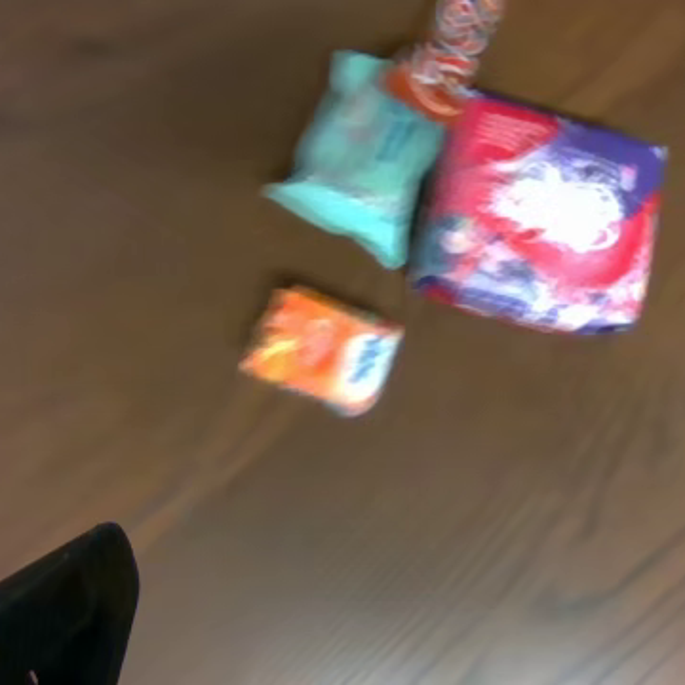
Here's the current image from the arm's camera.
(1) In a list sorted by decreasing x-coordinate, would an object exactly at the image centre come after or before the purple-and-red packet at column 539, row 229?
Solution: after
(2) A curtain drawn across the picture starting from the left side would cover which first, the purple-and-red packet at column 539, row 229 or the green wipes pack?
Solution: the green wipes pack
